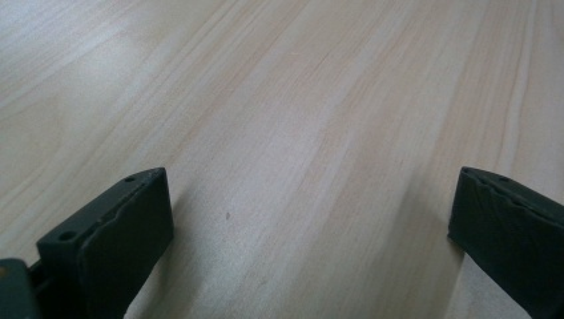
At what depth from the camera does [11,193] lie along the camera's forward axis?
104 mm

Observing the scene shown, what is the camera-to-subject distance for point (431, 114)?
120 millimetres

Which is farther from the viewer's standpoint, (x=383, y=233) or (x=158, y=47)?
(x=158, y=47)

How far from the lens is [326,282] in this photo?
91 mm

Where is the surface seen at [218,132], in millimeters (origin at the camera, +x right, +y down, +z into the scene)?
(-25, -11, 116)

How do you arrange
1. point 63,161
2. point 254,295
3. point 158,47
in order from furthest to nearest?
point 158,47
point 63,161
point 254,295

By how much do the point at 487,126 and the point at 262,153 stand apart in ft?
0.303

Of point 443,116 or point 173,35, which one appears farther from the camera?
point 173,35

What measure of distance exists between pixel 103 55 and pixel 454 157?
0.524 ft

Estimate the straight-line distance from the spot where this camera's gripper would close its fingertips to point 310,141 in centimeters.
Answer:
1.5

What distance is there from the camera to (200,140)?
114mm

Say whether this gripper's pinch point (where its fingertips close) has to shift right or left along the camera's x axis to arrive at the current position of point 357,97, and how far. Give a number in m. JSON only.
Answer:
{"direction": "right", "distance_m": 0.023}

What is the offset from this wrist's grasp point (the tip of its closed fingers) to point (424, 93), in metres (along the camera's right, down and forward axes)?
(0.053, -0.036, 0.012)

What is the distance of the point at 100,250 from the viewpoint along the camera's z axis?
59 millimetres

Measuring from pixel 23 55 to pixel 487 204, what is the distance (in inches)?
7.57

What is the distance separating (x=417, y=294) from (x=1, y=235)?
13.8 cm

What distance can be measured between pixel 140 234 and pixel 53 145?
2.84 inches

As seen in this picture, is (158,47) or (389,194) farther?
(158,47)

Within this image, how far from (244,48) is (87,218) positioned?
10.3 cm

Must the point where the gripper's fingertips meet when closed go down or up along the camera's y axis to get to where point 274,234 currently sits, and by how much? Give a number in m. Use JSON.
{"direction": "down", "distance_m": 0.018}

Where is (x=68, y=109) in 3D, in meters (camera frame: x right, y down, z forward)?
(-0.090, -0.021, 0.120)

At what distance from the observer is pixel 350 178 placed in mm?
107

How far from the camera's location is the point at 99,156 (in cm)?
11.1

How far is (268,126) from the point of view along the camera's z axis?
0.117m

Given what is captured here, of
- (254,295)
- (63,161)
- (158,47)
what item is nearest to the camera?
(254,295)

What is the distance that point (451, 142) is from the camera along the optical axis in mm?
114

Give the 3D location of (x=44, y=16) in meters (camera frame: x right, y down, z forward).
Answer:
(-0.121, -0.073, 0.146)
